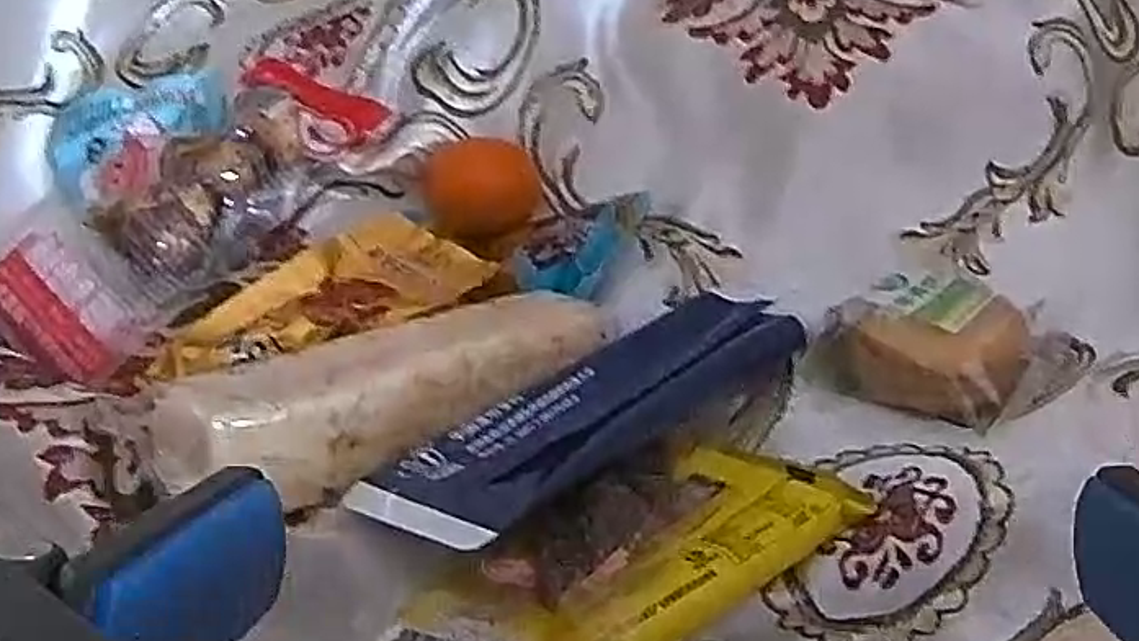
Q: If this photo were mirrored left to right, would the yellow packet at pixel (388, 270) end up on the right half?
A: yes
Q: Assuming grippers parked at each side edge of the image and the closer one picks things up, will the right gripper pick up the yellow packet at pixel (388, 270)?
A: no
